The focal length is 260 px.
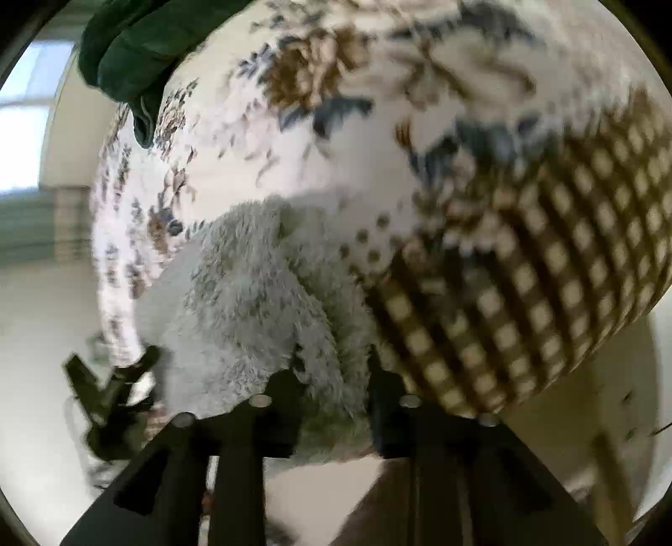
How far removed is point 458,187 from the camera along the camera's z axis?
0.16 metres

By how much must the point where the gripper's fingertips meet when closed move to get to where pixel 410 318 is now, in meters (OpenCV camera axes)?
(0.055, -0.008, 0.060)

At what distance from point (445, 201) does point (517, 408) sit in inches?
6.91

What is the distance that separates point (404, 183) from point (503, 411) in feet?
0.66

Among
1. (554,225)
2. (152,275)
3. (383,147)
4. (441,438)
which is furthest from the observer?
(152,275)

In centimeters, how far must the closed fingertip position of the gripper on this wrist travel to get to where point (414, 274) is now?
8.9

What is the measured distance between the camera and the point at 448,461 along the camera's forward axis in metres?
0.05

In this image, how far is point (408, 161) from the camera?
6.96 inches

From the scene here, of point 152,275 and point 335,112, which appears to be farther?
point 152,275

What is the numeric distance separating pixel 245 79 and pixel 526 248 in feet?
1.28

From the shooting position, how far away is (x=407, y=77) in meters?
0.17

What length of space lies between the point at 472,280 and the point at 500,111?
135 millimetres

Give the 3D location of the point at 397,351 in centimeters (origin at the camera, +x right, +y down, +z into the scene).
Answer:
(4.8, 5.7, 19.8)

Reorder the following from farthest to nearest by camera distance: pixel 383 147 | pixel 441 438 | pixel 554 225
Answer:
pixel 383 147 > pixel 554 225 > pixel 441 438

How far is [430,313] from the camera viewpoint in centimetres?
18.1

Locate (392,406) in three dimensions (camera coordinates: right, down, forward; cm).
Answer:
(1.9, 4.3, 8.0)

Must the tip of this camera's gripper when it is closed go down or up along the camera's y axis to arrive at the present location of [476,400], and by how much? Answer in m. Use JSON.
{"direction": "down", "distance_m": 0.060}

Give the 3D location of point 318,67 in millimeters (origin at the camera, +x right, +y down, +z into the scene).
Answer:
(-20, -229, 205)

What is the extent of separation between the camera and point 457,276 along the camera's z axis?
0.553 feet

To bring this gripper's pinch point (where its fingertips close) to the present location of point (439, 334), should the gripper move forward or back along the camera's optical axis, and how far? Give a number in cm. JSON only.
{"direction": "forward", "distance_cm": 5.0}

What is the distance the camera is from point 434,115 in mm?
161

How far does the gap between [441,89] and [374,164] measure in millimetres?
91

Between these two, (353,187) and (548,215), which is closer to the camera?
(548,215)

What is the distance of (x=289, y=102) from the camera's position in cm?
22.7

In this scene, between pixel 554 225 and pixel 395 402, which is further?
pixel 554 225

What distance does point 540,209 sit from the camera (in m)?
0.13

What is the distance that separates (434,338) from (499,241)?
8.6 centimetres
